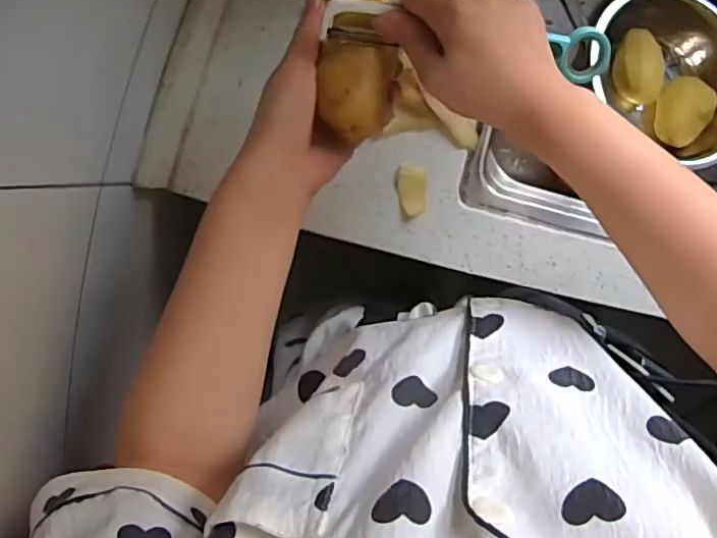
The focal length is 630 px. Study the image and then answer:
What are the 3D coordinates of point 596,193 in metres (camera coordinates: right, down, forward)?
(0.129, -0.040, 0.320)

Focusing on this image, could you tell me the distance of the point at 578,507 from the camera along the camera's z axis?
0.722 ft

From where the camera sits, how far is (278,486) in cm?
26.0

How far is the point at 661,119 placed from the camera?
2.136 feet

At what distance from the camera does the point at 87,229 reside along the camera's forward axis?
464mm

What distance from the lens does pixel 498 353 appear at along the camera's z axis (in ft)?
1.084

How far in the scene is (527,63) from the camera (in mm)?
330

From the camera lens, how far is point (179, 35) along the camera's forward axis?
1.638 feet

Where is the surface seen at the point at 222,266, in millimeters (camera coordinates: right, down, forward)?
(-80, 0, 361)

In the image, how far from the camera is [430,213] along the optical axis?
551mm

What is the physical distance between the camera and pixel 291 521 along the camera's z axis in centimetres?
24.2
